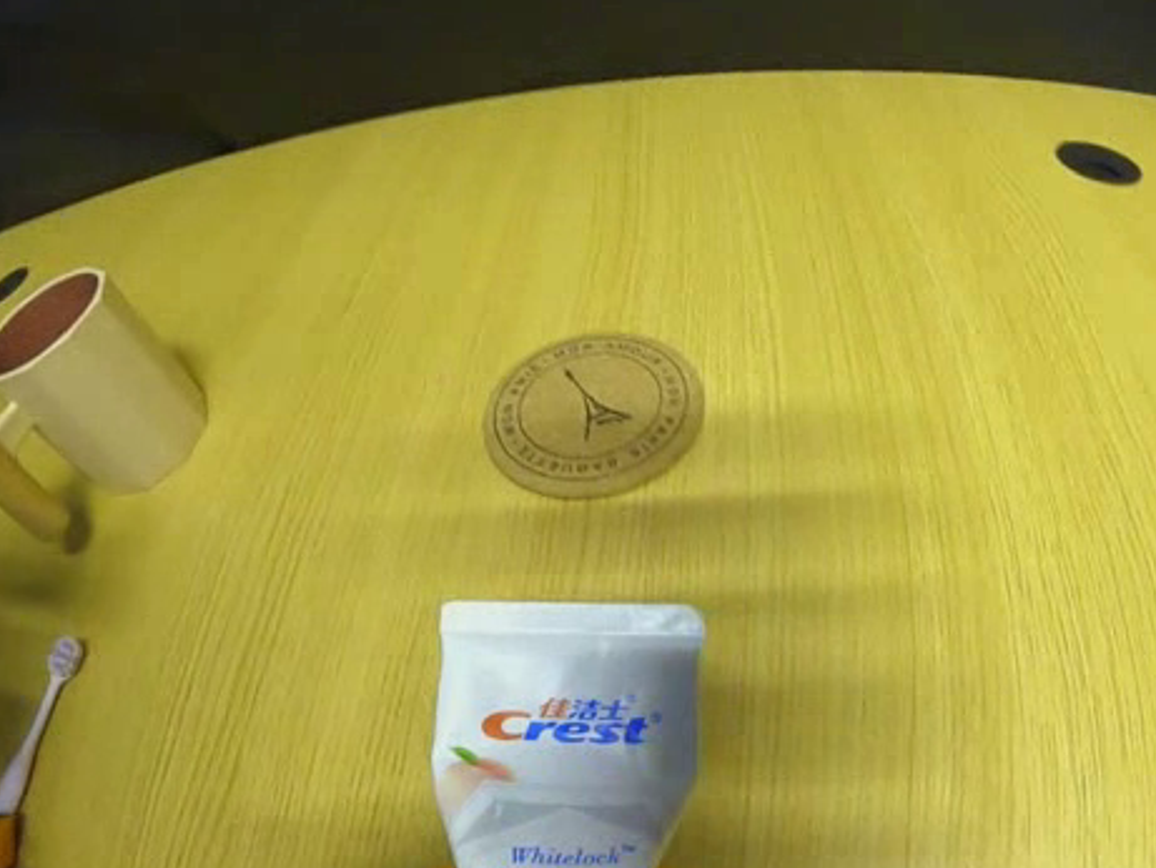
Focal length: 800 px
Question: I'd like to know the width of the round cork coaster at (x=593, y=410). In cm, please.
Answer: 9.5 cm

